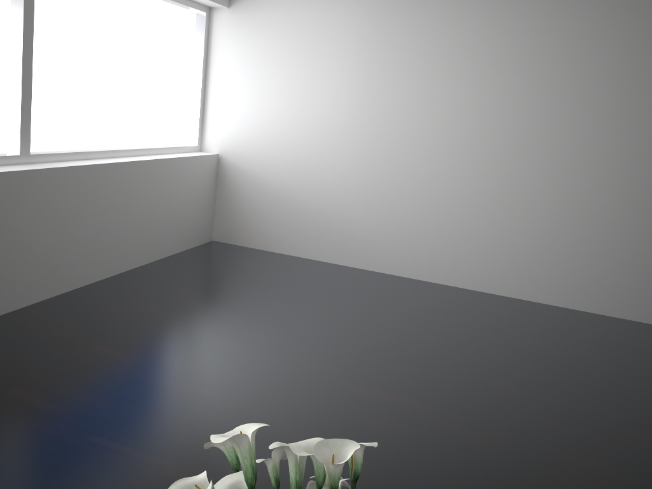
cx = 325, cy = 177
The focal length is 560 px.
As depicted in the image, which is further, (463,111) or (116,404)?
(463,111)

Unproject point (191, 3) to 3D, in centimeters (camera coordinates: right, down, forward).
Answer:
(-122, -158, 510)

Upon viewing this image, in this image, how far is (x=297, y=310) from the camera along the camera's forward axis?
12.8ft

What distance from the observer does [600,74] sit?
4.28 m

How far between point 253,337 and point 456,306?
169 cm

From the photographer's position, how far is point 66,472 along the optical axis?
6.74 feet

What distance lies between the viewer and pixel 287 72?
5.17 m

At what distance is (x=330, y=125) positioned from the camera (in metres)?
5.07

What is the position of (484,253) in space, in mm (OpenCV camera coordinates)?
(1328, 640, 4688)

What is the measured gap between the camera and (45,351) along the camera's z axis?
9.71 feet

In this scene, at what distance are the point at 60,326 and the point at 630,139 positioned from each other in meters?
4.14

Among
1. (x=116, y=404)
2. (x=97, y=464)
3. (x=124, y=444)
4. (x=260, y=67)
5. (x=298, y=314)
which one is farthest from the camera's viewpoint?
(x=260, y=67)

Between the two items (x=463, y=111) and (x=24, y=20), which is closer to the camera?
(x=24, y=20)

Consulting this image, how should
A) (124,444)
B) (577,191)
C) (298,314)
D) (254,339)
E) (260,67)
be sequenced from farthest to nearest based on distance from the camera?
1. (260,67)
2. (577,191)
3. (298,314)
4. (254,339)
5. (124,444)

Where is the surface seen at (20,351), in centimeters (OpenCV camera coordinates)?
(-160, 91, 294)

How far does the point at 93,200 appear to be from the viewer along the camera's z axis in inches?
156

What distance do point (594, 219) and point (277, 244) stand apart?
276 centimetres

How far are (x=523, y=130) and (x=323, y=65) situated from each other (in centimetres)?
181

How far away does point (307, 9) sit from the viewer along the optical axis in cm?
505

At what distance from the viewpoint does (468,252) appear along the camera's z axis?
4735 mm

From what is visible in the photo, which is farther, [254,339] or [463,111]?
[463,111]

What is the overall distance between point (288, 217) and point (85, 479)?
3.38 m

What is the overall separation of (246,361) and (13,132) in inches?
82.7
